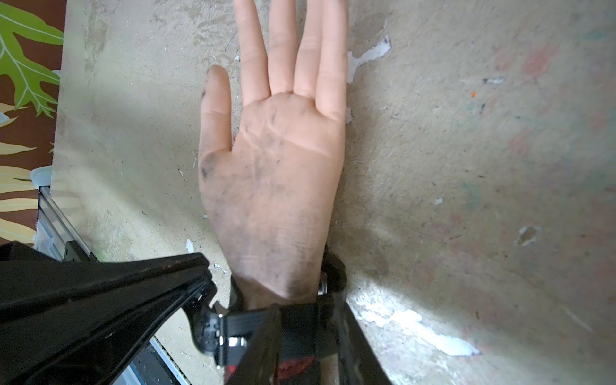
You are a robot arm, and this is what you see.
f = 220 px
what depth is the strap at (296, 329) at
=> 10.0 cm
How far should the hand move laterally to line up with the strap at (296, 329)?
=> left: 0.5 cm
